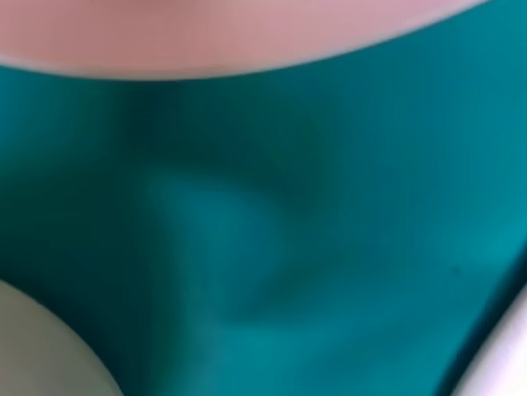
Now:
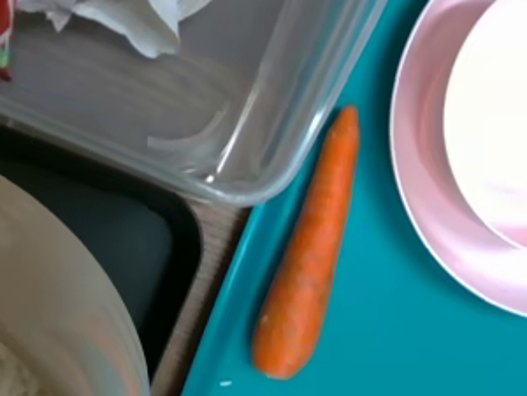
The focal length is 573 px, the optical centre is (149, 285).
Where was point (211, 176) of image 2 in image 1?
out of view
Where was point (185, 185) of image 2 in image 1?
out of view
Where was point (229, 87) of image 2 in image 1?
out of view
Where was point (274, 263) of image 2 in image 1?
out of view
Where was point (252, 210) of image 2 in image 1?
out of view
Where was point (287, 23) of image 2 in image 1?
out of view
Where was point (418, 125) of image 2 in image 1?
out of view
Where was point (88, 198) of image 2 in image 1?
out of view
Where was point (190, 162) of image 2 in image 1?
out of view
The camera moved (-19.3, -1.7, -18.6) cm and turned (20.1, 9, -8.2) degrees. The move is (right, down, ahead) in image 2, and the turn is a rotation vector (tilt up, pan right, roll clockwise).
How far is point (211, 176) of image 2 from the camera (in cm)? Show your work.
In image 1: out of view, so can't triangulate
Depth ~ 27.1 cm
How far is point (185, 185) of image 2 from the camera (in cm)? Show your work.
In image 1: out of view, so can't triangulate
Depth ~ 17.8 cm
